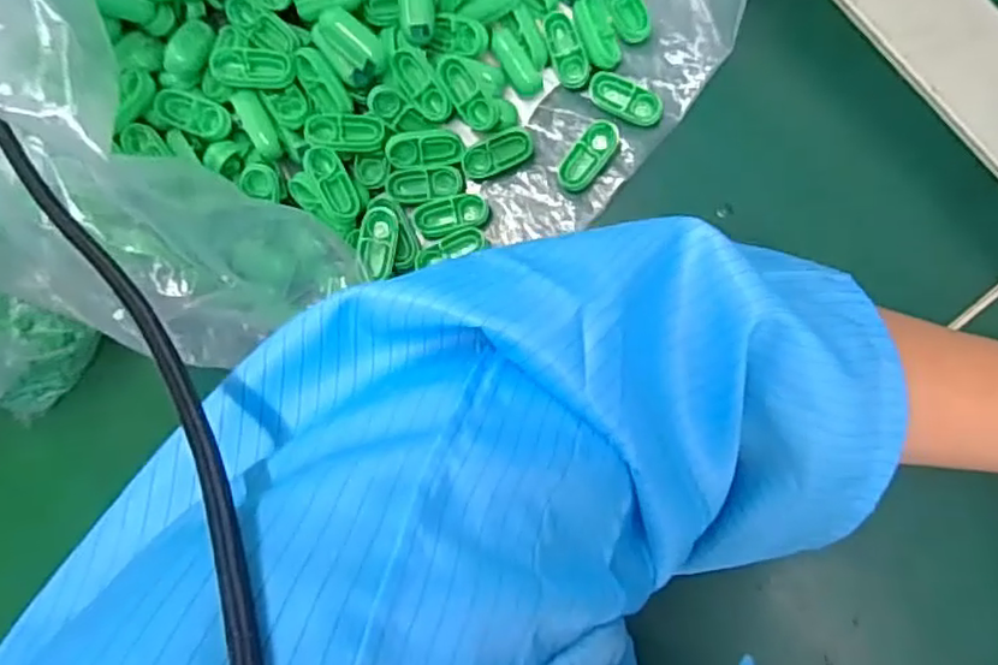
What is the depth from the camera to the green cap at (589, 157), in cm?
33.6
